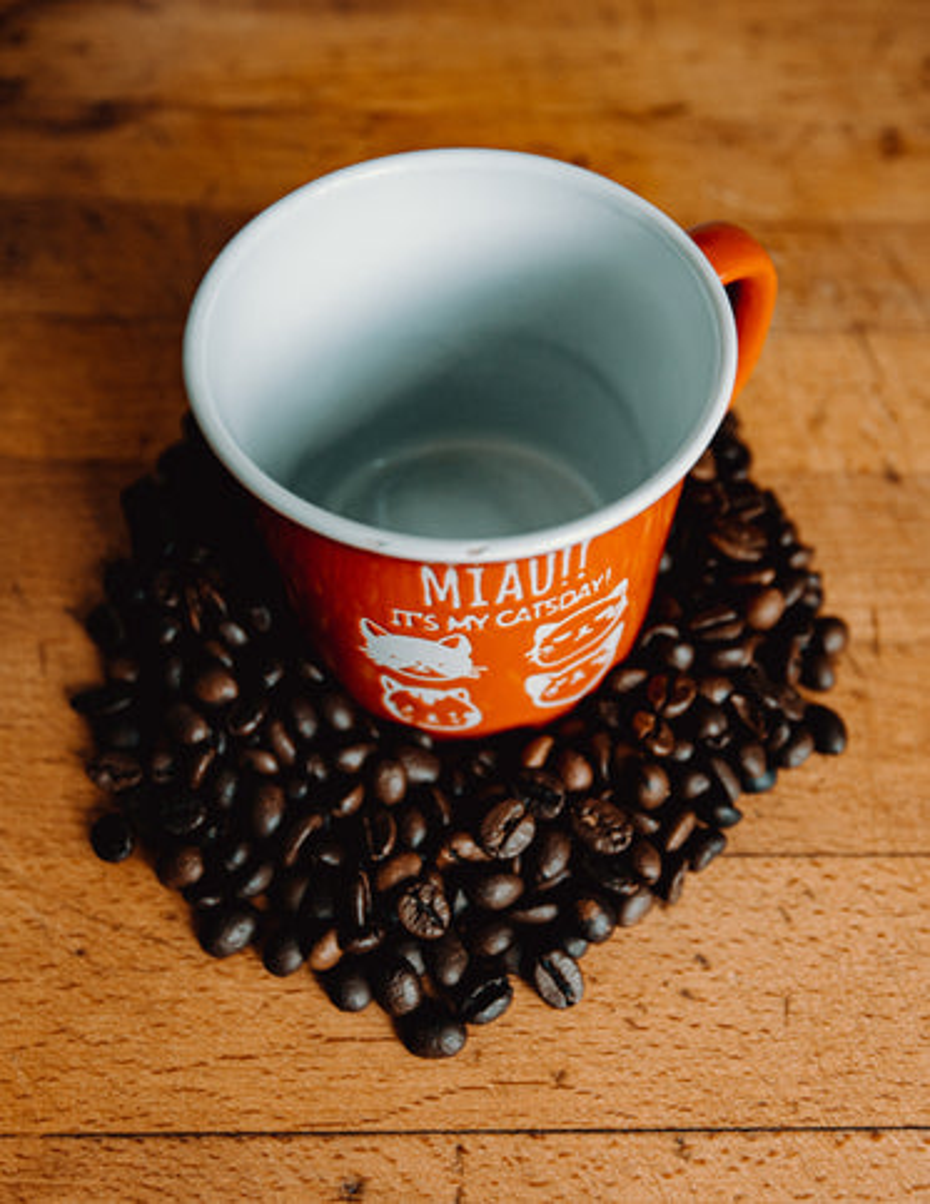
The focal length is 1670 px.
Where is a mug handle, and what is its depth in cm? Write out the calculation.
Location: (741, 287)
Edges: (726, 223), (746, 380)
Span in the image = √((746 - 726)² + (380 - 223)²) = 158 px
Actual span ≈ 2.6 cm
Depth = focal length · actual span / span in the image = 1670 · 2.6 / 158 = 27.5 cm
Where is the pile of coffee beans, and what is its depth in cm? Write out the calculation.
Location: (417, 806)
Edges: (95, 776), (843, 731)
Span in the image = √((843 - 95)² + (776 - 731)²) = 749 px
Actual span ≈ 13.2 cm
Depth = focal length · actual span / span in the image = 1670 · 13.2 / 749 = 29.4 cm
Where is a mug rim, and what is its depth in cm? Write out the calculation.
Location: (432, 542)
Edges: (188, 382), (731, 367)
Span in the image = √((731 - 188)² + (382 - 367)²) = 543 px
Actual span ≈ 8.1 cm
Depth = focal length · actual span / span in the image = 1670 · 8.1 / 543 = 24.9 cm
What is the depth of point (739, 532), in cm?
31.9
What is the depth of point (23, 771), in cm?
30.4
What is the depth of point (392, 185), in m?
0.28
